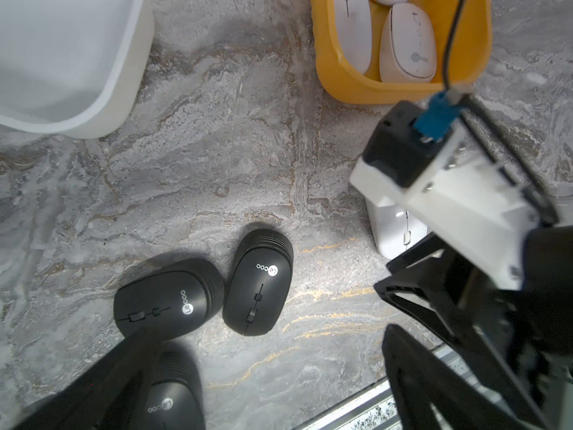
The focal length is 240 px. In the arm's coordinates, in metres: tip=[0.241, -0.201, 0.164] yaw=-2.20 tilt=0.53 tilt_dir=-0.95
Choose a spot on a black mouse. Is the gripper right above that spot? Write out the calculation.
Black mouse: at (262, 264)
Going straight down, the gripper lands at: (246, 270)
Error right in the picture ≈ 0.015 m
Error up in the picture ≈ 0.005 m
Picture right, in the arm's axes = (cos(yaw), sin(yaw)) = (cos(-2.20), sin(-2.20)) = (-0.589, -0.808)
Picture up, in the arm's axes = (-sin(yaw), cos(yaw)) = (0.808, -0.589)
Move = error right · picture right + error up · picture up = 0.015 · (-0.589, -0.808) + 0.005 · (0.808, -0.589) = (-0.005, -0.015) m
New position = tip + move = (0.241, -0.201) + (-0.005, -0.015) = (0.236, -0.216) m
Length of the move = √((-0.005)² + (-0.015)²) = 0.016 m
Lined up (within 0.02 m)? 0.016 < 0.02, so yes
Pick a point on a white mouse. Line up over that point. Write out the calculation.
White mouse: at (351, 42)
Going straight down, the gripper lands at: (246, 270)
Error right in the picture ≈ 0.108 m
Error up in the picture ≈ 0.212 m
Picture right, in the arm's axes = (cos(yaw), sin(yaw)) = (cos(-2.20), sin(-2.20)) = (-0.589, -0.808)
Picture up, in the arm's axes = (-sin(yaw), cos(yaw)) = (0.808, -0.589)
Move = error right · picture right + error up · picture up = 0.108 · (-0.589, -0.808) + 0.212 · (0.808, -0.589) = (0.108, -0.212) m
New position = tip + move = (0.241, -0.201) + (0.108, -0.212) = (0.349, -0.413) m
Length of the move = √(0.108² + (-0.212)²) = 0.238 m
Lined up before the move (within 0.02 m)? 0.238 ≥ 0.02, so no
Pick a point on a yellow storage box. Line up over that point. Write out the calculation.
Yellow storage box: at (353, 87)
Going straight down, the gripper lands at: (246, 270)
Error right in the picture ≈ 0.096 m
Error up in the picture ≈ 0.157 m
Picture right, in the arm's axes = (cos(yaw), sin(yaw)) = (cos(-2.20), sin(-2.20)) = (-0.589, -0.808)
Picture up, in the arm's axes = (-sin(yaw), cos(yaw)) = (0.808, -0.589)
Move = error right · picture right + error up · picture up = 0.096 · (-0.589, -0.808) + 0.157 · (0.808, -0.589) = (0.070, -0.170) m
New position = tip + move = (0.241, -0.201) + (0.070, -0.170) = (0.311, -0.371) m
Length of the move = √(0.070² + (-0.170)²) = 0.184 m
Lined up before the move (within 0.02 m)? 0.184 ≥ 0.02, so no
